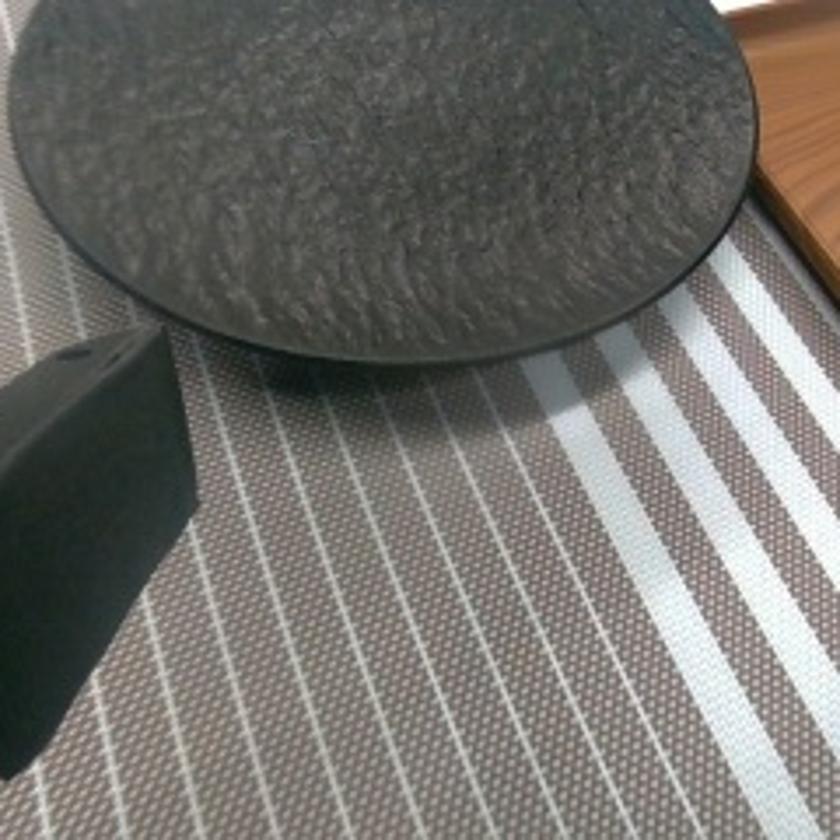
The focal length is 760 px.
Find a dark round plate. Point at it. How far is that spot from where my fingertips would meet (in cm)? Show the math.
Where the fingertips would meet: at (555, 387), depth ~ 10.8 cm
Dark round plate: at (383, 183), depth ~ 21.2 cm
Ahead = object depth - fingertip depth = 21.2 - 10.8 = 10.4 cm
Right of the fingertips ~ -4.3 cm
Down from the fingertips ~ -6.2 cm
Straight-line distance = sqrt(ahead**2 + right**2 + down**2) = sqrt(10.4**2 + (-4.3)**2 + (-6.2)**2) = 12.8 cm
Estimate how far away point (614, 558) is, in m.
0.177
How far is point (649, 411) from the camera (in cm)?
19.7
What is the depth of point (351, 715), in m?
0.154
